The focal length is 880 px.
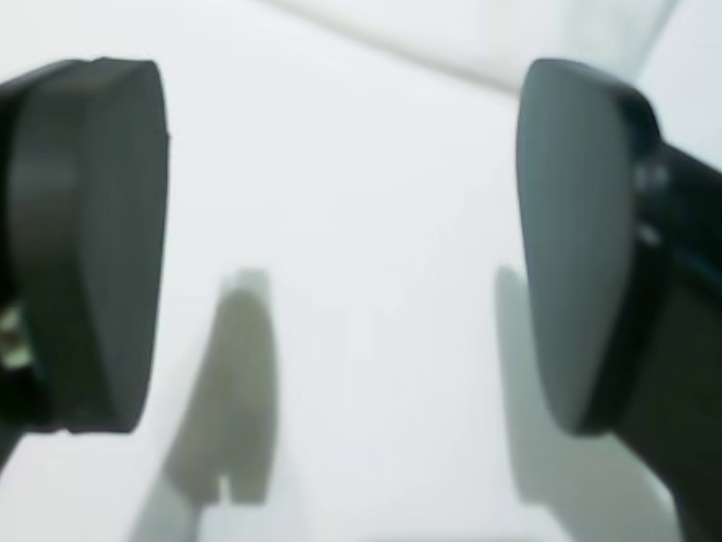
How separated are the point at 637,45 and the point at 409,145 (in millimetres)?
62

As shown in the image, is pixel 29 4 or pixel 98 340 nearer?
pixel 98 340

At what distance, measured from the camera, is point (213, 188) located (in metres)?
0.217

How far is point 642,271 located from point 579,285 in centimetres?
1.5

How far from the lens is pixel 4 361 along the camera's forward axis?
8.7cm

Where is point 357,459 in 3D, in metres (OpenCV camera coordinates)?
(-0.001, 0.040, 0.199)

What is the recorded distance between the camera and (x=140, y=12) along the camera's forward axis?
9.09 inches

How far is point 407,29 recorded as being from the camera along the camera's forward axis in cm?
22.0

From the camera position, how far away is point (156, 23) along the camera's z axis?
9.05 inches

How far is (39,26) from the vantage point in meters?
0.232

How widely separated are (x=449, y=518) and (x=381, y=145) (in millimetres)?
87

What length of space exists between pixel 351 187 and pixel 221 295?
40 mm

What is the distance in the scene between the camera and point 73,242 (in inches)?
3.24

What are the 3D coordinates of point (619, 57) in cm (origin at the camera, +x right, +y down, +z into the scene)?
(6.4, -5.3, 21.0)

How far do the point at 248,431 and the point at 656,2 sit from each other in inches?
5.63

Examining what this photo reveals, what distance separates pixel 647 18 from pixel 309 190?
94 mm

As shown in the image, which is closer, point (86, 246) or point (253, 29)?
point (86, 246)

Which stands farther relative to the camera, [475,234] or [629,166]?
[475,234]

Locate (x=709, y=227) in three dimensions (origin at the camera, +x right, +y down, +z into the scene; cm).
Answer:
(3.0, -0.4, 7.6)

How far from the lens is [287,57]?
0.225 meters

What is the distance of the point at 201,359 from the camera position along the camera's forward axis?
0.680ft
